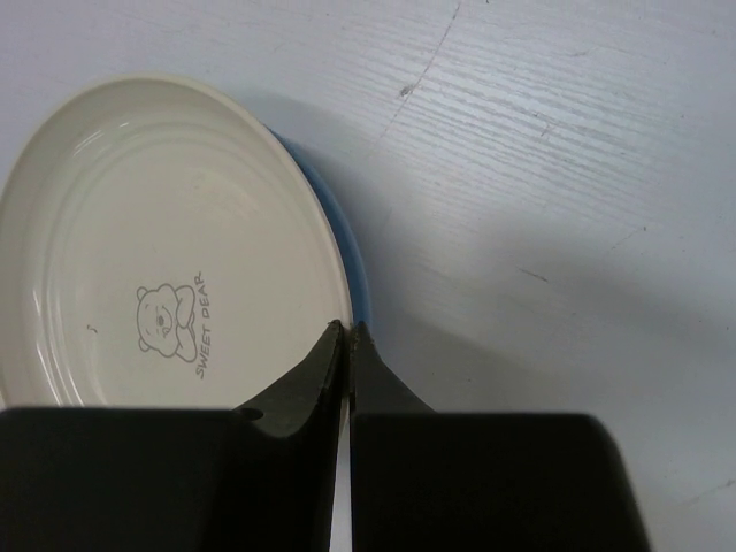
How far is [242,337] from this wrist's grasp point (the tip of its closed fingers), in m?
0.061

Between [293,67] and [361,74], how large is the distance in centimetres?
3.4

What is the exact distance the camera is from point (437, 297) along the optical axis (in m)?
0.204

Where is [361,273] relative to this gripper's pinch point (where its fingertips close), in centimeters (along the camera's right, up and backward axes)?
(0.3, 2.1, -4.5)

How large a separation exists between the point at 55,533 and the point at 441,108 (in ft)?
0.634

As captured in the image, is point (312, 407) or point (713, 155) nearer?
point (312, 407)

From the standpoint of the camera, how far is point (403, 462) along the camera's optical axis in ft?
0.102

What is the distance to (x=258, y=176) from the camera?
6.78 inches

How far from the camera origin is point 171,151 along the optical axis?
0.606 ft

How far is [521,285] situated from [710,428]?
0.091m

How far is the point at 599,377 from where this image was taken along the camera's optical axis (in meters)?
0.187

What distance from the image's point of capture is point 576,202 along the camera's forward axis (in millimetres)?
180

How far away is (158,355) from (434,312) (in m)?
0.129

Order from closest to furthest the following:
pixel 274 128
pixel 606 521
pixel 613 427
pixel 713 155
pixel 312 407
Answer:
pixel 606 521 < pixel 312 407 < pixel 713 155 < pixel 613 427 < pixel 274 128

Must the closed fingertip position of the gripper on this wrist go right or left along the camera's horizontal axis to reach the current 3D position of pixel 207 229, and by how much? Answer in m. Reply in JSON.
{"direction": "left", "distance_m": 0.061}

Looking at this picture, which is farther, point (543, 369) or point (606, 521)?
point (543, 369)

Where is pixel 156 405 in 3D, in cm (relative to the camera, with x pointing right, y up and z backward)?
(-10.0, -5.8, -21.1)

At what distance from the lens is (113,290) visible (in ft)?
0.699

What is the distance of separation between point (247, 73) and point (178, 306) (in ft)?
0.385

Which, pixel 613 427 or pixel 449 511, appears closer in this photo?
pixel 449 511

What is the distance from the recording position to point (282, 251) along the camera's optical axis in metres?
0.175

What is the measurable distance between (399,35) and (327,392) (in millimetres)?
166

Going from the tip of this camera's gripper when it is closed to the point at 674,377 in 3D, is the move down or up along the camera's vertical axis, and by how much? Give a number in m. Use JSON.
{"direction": "down", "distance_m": 0.021}

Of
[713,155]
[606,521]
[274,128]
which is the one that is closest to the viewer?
[606,521]

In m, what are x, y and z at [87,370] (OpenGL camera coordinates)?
(-0.141, -0.044, -0.224)

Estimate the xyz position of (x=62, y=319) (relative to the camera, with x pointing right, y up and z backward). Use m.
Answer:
(-0.154, -0.018, -0.225)

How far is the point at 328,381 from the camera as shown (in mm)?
96
